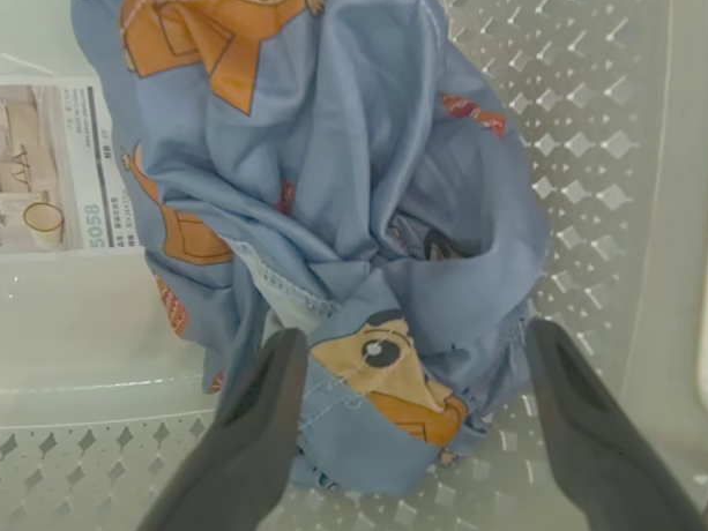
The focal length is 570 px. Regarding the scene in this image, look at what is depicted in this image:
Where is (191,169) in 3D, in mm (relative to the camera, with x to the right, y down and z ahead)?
(-39, -23, 141)

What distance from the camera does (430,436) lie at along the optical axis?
136 millimetres

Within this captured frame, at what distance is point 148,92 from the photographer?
136 millimetres

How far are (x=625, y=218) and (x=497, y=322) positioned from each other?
0.043 m

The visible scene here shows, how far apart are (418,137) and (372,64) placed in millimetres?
20

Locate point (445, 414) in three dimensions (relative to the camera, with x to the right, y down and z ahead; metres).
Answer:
(0.022, 0.036, 0.133)

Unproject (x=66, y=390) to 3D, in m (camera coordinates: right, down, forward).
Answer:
(-0.104, 0.045, 0.212)

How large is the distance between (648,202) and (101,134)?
163 millimetres

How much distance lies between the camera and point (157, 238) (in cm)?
17.6

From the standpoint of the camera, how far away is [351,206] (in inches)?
5.04

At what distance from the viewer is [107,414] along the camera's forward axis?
0.714 ft

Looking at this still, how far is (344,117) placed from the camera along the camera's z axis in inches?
4.90

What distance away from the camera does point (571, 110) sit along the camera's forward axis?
15.4 centimetres

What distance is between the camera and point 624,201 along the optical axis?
0.452 ft

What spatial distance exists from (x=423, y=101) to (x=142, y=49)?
0.065 meters

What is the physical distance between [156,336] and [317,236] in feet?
0.373

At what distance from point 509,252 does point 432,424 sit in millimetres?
45

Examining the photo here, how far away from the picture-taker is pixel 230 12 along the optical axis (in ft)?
0.423
